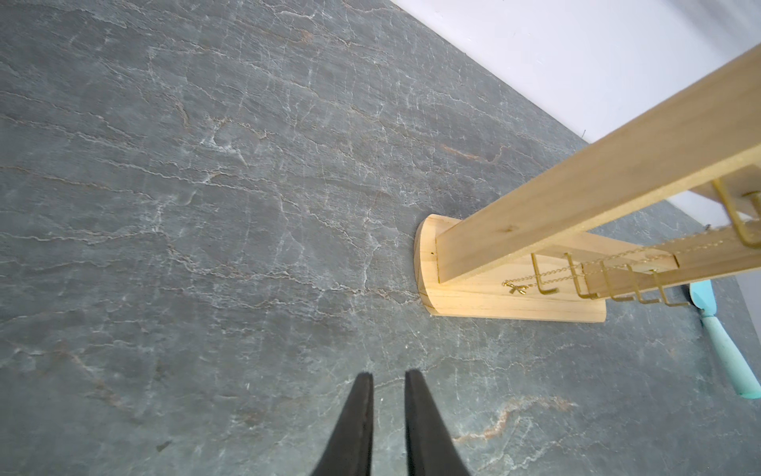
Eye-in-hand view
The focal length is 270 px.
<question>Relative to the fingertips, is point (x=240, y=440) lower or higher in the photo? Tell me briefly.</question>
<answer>In the photo, point (x=240, y=440) appears lower than the fingertips.</answer>
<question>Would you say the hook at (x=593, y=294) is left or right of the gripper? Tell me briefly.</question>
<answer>Going by the photo, right.</answer>
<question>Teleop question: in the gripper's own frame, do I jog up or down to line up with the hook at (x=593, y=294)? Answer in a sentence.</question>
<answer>Move down.</answer>
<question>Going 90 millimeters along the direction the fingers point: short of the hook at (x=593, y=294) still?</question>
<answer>Yes.</answer>
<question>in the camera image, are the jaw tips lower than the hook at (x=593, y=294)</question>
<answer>Yes.</answer>
